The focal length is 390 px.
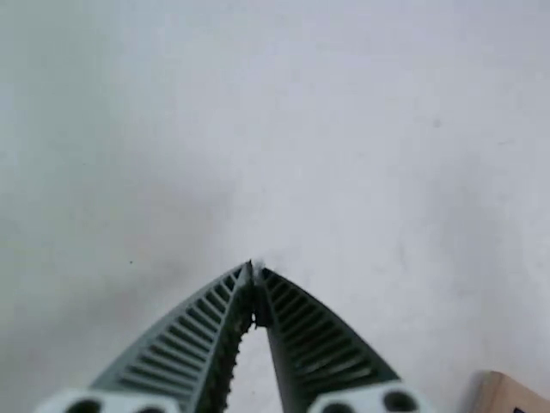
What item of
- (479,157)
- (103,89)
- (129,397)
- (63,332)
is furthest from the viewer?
(479,157)

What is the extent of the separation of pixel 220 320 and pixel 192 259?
0.173 feet

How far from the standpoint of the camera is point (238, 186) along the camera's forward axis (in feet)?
0.52

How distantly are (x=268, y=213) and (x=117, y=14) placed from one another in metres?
0.11

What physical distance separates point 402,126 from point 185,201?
0.339 feet

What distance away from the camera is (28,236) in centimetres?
14.3

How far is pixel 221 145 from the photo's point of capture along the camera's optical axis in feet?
0.53

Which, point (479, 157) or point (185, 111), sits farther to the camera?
point (479, 157)

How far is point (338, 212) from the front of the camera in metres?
0.16

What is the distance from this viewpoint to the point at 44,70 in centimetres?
15.6

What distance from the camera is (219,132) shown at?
0.534ft

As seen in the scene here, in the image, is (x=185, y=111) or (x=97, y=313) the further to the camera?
(x=185, y=111)

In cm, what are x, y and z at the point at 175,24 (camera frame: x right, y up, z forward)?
(-3.9, 7.7, 17.0)

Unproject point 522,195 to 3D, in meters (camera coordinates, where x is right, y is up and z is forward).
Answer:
(0.119, 0.003, 0.183)

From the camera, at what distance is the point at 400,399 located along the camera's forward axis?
0.243ft

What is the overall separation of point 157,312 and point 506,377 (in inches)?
5.36

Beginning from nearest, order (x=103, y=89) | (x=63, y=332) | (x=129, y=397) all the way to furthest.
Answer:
1. (x=129, y=397)
2. (x=63, y=332)
3. (x=103, y=89)

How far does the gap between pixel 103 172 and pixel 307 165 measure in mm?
82

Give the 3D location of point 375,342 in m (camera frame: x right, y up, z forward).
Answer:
(0.043, -0.055, 0.154)

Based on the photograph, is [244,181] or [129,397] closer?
[129,397]

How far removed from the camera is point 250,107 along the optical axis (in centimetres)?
16.8

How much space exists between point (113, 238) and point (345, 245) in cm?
9.1

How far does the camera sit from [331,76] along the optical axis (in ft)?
0.59
